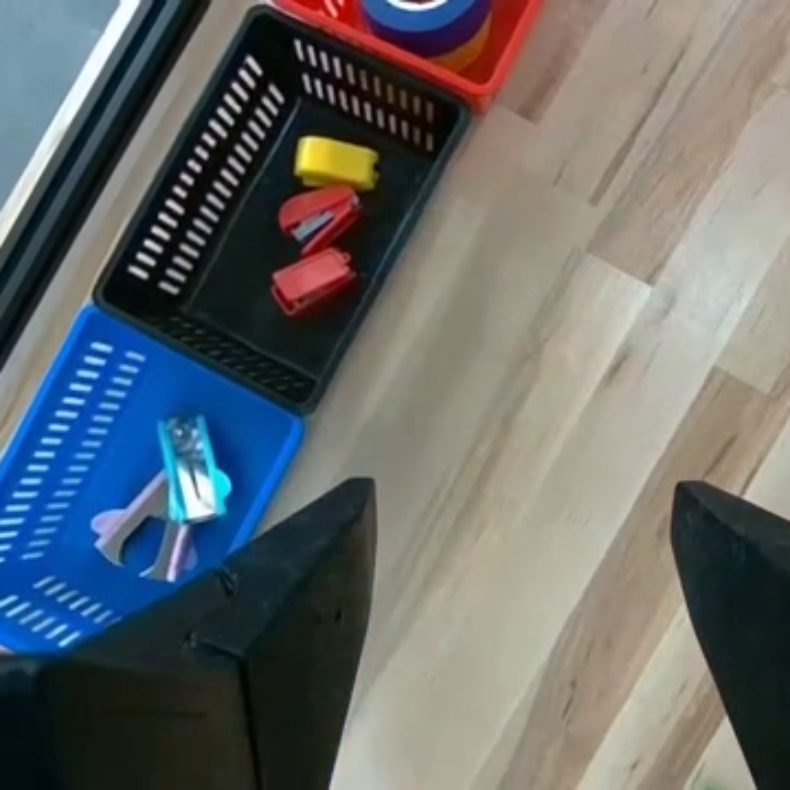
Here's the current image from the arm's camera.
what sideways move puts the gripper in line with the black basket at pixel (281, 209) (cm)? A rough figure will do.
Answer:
Should be 10cm to the left.
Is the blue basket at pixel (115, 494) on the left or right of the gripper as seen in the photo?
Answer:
My answer: left.
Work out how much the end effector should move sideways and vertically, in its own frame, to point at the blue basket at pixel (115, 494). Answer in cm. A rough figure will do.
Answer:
Move 19cm to the left and 11cm down.
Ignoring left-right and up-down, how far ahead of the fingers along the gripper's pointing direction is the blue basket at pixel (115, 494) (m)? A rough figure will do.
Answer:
Roughly 0.23m.
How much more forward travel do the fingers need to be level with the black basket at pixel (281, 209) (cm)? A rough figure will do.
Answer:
26cm along the approach axis.
